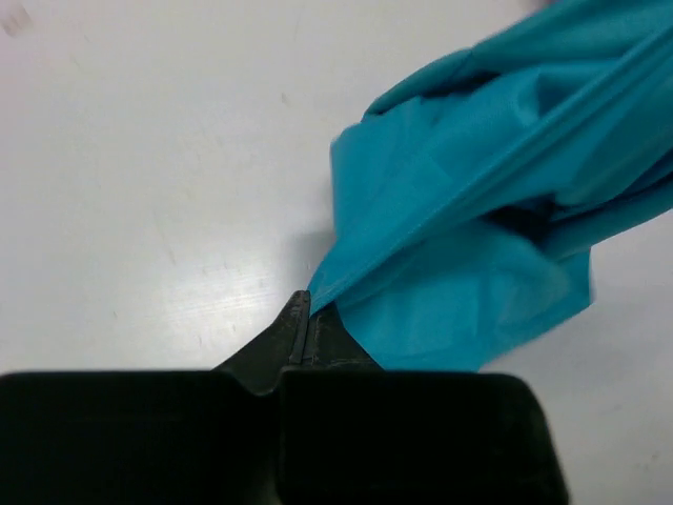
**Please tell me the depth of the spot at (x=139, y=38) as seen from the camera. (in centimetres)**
40.2 centimetres from the camera.

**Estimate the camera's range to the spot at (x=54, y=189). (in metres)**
The depth is 0.350 metres.

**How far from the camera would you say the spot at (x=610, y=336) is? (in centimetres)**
I'd say 40.4 centimetres.

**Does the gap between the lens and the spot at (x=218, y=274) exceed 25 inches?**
nope

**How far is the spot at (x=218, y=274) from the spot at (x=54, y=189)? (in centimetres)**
I get 15.8 centimetres.

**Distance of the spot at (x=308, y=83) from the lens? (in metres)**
Approximately 0.421 metres.

